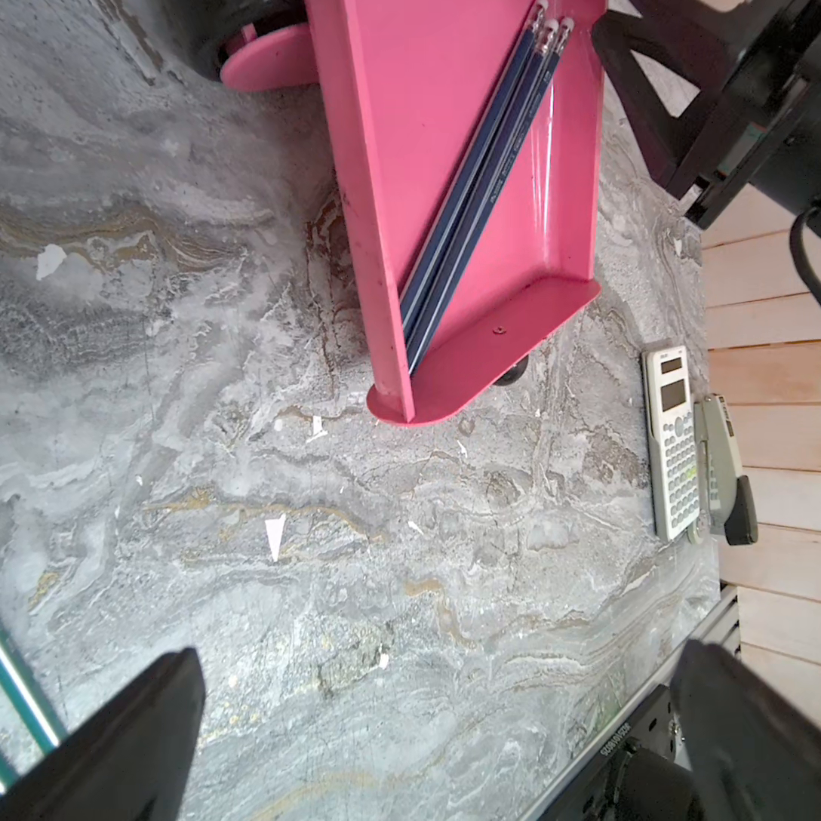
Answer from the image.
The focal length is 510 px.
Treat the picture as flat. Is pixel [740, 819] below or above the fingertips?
below
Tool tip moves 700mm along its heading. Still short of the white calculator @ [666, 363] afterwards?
no
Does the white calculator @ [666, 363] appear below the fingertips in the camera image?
no
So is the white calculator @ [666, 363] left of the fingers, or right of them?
right
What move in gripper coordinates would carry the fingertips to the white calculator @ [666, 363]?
217mm right; 119mm down; 375mm forward
